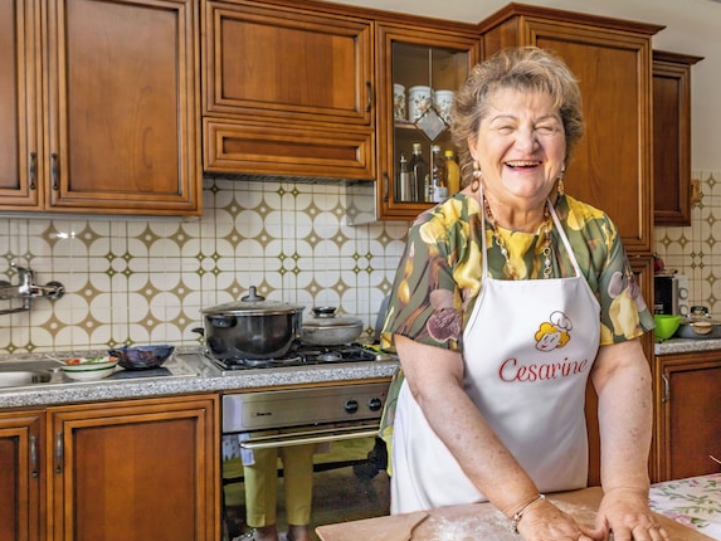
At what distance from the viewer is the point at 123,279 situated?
2.71 meters

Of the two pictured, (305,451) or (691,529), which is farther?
(305,451)

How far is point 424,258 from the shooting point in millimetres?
1295

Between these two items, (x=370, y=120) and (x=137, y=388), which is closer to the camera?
(x=137, y=388)

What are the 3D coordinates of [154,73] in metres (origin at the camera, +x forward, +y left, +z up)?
(2.40, 0.69, 0.66)

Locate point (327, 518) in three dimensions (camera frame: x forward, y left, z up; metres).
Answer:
(2.36, 0.10, -0.82)

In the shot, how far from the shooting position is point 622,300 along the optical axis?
137cm

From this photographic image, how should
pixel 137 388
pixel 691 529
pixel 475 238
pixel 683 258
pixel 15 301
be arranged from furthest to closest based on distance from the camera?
1. pixel 683 258
2. pixel 15 301
3. pixel 137 388
4. pixel 475 238
5. pixel 691 529

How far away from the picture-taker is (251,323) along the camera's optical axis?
2.35 metres

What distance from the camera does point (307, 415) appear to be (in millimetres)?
2302

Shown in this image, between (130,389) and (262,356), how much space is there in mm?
431

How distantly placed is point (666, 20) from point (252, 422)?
2986 millimetres

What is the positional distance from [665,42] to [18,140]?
3.10 meters

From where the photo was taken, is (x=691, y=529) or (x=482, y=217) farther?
(x=482, y=217)

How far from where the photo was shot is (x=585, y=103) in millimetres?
2778

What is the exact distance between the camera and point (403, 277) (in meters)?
1.31

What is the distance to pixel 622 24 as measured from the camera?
281 centimetres

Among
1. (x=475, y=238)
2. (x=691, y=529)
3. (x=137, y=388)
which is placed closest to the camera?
(x=691, y=529)

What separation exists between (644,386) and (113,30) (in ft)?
6.50

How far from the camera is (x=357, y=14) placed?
2.63m

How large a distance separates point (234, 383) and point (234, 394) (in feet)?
0.12

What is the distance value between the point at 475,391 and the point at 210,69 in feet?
5.23

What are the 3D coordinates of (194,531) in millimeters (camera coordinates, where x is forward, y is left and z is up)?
(2211, 503, -795)
